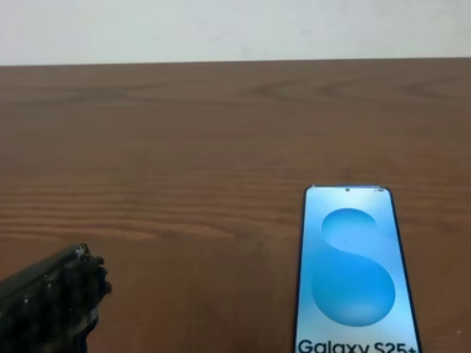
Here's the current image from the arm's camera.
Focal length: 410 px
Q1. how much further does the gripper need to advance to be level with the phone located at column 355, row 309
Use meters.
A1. 0.107 meters

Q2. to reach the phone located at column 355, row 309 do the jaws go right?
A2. yes

